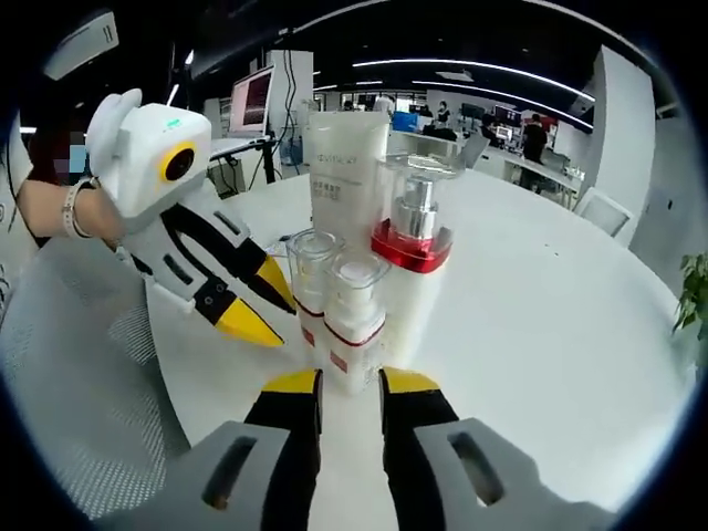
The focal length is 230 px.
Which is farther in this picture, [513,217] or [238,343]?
[513,217]

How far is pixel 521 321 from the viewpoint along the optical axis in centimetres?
22.2

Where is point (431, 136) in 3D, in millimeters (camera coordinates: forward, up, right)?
(2183, 1432, 895)

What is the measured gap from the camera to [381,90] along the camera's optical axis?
4.466 meters

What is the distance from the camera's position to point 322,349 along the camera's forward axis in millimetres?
151

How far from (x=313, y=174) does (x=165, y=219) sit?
109mm

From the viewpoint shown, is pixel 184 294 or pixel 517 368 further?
pixel 517 368

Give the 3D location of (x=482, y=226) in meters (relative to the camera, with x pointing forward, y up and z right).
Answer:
(0.419, 0.082, 0.270)

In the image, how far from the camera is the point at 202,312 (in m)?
0.125

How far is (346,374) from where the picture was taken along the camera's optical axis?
0.473 feet

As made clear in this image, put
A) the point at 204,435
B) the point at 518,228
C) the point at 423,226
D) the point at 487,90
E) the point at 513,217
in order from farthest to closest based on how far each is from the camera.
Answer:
the point at 487,90
the point at 513,217
the point at 518,228
the point at 204,435
the point at 423,226

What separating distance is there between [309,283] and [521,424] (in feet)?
0.706

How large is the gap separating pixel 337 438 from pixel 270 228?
1.146 feet

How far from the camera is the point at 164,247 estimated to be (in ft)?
0.380

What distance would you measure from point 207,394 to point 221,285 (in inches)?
4.43

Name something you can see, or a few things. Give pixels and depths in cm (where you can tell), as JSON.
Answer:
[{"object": "white table", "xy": [575, 332]}, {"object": "tall tube", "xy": [345, 166], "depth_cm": 11.8}, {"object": "red-collared pump bottle", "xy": [415, 272], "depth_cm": 10.8}]

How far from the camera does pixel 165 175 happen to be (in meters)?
0.090

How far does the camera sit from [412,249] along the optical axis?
107 mm
